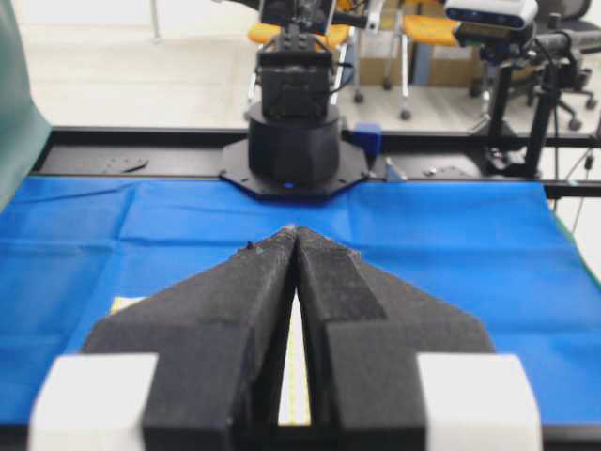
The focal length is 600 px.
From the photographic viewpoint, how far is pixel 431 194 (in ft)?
2.647

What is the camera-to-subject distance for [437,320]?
0.260ft

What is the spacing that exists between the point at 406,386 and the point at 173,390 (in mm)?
27

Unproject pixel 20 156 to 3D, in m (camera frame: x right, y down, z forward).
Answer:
(-0.335, -0.082, 0.736)

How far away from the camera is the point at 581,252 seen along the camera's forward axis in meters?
0.712

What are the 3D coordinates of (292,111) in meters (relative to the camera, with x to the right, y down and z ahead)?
(0.001, -0.138, 0.739)

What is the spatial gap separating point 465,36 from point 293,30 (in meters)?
0.213

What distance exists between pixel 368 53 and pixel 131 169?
280.0 cm

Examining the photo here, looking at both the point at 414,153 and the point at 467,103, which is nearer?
the point at 414,153

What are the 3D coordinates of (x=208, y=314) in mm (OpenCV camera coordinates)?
(-11, 13, 83)

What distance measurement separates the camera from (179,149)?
921 mm

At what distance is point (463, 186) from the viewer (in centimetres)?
82.4

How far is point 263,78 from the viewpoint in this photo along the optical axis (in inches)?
28.08

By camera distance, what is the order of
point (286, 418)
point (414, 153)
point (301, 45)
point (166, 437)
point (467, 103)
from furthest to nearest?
1. point (467, 103)
2. point (414, 153)
3. point (301, 45)
4. point (286, 418)
5. point (166, 437)

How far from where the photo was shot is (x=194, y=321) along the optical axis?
8.0 cm

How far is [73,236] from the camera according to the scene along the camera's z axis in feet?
2.348

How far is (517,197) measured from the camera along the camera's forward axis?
0.801 meters

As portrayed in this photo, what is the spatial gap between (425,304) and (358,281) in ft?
0.054

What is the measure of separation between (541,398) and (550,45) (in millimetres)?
451

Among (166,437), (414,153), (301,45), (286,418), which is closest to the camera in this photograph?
(166,437)

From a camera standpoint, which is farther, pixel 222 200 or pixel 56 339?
pixel 222 200

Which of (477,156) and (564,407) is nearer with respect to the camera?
(564,407)

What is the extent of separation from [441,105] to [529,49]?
268.2 centimetres
